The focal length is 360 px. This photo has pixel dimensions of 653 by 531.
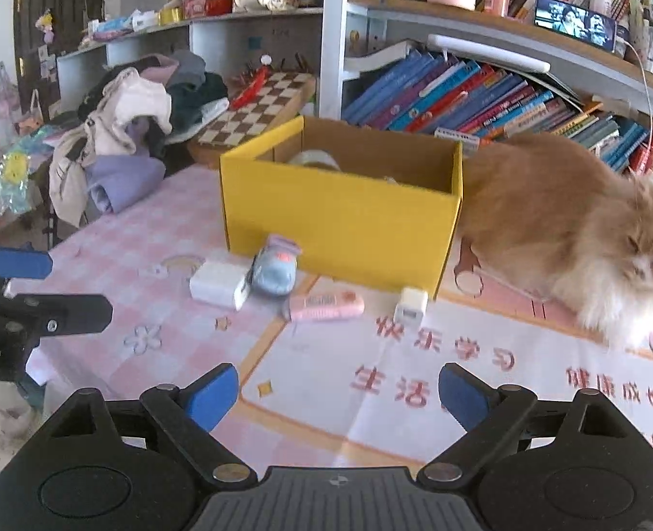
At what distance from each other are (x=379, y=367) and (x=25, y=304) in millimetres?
254

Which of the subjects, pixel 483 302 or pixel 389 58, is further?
pixel 389 58

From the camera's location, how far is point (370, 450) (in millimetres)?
226

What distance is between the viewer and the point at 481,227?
0.426 meters

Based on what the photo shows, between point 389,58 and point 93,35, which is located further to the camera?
point 93,35

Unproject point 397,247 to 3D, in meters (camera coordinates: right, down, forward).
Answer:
(0.066, -0.017, 0.331)

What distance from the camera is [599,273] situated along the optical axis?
30.7 centimetres

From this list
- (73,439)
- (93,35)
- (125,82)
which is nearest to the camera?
(73,439)

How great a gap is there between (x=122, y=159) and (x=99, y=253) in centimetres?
19.9

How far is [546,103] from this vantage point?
1.803ft

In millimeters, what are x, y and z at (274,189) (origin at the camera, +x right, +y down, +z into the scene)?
(-50, -73, 340)

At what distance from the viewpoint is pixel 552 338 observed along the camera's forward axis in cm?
31.5

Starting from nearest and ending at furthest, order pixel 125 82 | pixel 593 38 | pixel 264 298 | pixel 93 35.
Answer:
pixel 264 298, pixel 593 38, pixel 125 82, pixel 93 35

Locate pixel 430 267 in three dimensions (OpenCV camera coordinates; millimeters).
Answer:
(98, 1, 332)

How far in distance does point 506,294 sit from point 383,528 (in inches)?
15.16

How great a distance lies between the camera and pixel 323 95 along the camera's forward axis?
64.8 centimetres

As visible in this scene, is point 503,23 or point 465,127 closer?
point 503,23

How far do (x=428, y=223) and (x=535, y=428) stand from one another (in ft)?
0.814

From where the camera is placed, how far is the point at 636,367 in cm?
27.5

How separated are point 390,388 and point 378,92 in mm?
621

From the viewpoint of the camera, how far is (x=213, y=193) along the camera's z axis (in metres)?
0.542

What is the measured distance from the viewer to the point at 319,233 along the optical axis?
1.153 feet

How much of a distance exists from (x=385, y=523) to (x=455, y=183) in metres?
0.344
